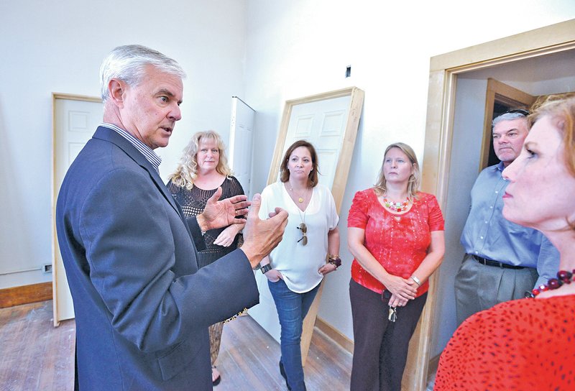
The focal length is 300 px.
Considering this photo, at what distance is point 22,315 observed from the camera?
2873mm

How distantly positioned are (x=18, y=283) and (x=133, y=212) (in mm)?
3476

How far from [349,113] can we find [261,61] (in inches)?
72.3

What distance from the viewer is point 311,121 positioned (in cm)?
259

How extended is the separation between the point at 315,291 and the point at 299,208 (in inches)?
24.1

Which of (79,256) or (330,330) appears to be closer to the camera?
(79,256)

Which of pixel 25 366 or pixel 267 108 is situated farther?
pixel 267 108

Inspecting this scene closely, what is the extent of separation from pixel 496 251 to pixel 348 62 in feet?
5.67

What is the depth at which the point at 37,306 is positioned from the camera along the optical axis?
9.98 feet

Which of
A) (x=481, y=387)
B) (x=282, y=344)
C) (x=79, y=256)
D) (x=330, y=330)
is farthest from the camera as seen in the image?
(x=330, y=330)

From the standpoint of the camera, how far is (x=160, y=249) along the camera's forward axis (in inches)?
27.0

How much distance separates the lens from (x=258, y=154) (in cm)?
368

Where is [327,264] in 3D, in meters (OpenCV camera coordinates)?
(0.27, 0.47, 2.02)

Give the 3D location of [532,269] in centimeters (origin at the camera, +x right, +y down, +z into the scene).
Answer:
(137, 42, 167)

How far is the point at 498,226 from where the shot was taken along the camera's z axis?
173cm

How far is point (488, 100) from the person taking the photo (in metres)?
2.07

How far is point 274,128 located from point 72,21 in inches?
89.1

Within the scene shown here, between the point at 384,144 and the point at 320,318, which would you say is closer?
the point at 384,144

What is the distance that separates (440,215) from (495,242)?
0.39 m

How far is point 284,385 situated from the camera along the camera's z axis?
2.06 metres

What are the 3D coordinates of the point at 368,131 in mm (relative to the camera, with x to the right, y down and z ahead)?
(618, -492, 2270)

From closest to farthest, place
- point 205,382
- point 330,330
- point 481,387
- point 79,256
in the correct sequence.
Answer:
point 481,387 < point 79,256 < point 205,382 < point 330,330

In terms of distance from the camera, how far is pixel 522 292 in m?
1.67
